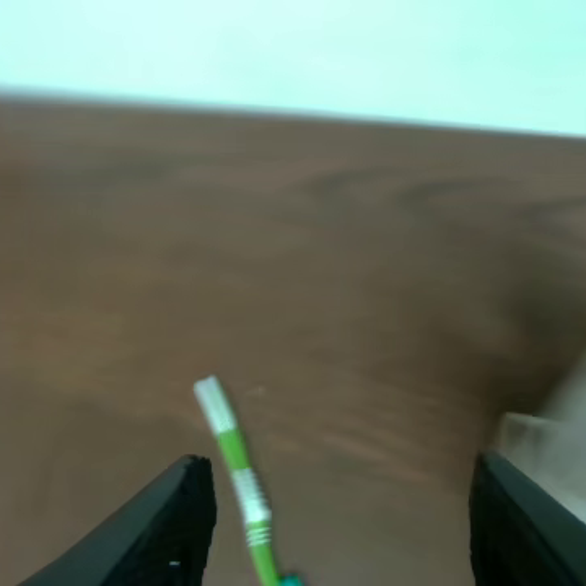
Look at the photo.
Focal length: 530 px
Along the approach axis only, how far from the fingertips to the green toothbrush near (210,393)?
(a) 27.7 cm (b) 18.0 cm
(a)
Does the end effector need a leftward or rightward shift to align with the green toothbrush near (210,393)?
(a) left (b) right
(a)
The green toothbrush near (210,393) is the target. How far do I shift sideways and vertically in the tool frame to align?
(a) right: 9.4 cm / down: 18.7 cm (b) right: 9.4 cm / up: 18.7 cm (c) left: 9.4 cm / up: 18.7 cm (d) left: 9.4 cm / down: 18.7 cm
(d)
